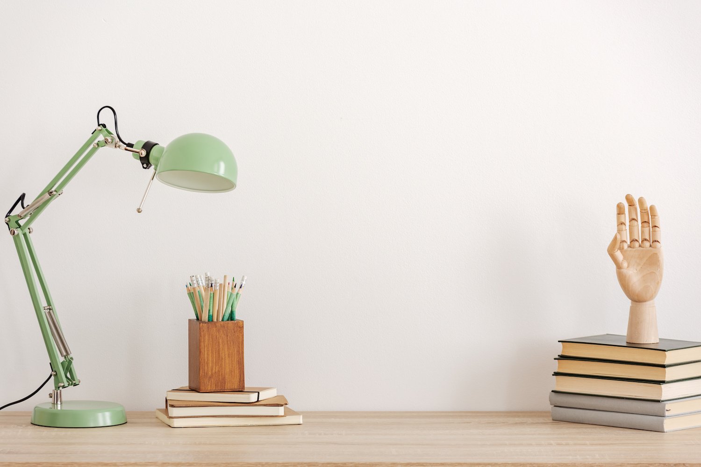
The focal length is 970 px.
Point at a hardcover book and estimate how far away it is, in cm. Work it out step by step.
Position in the image: (230, 421)
Endpoints: (160, 419), (301, 419)
Size in pixels = 301 - 160 = 141 px
True size: about 20.6 cm
Distance from the camera = focal length * true size / size in pixels = 970 * 20.6 / 141 = 141.7 cm
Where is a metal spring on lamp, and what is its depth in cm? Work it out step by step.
Position in the image: (57, 332)
Endpoints: (46, 305), (66, 356)
Size in pixels = sqrt((66 - 46)^2 + (356 - 305)^2) = 55 px
True size: about 8.0 cm
Distance from the camera = focal length * true size / size in pixels = 970 * 8.0 / 55 = 141.1 cm
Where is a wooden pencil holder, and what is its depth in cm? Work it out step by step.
Position in the image: (216, 356)
Endpoints: (214, 321), (217, 391)
Size in pixels = sqrt((217 - 214)^2 + (391 - 321)^2) = 70 px
True size: about 10.3 cm
Distance from the camera = focal length * true size / size in pixels = 970 * 10.3 / 70 = 142.7 cm
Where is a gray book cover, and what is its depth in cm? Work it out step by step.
Position in the image: (608, 404)
Endpoints: (549, 398), (666, 409)
Size in pixels = sqrt((666 - 549)^2 + (409 - 398)^2) = 118 px
True size: about 17.3 cm
Distance from the camera = focal length * true size / size in pixels = 970 * 17.3 / 118 = 142.2 cm
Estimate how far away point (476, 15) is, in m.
1.613
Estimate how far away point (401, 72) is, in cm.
160.3
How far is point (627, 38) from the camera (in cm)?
162.4
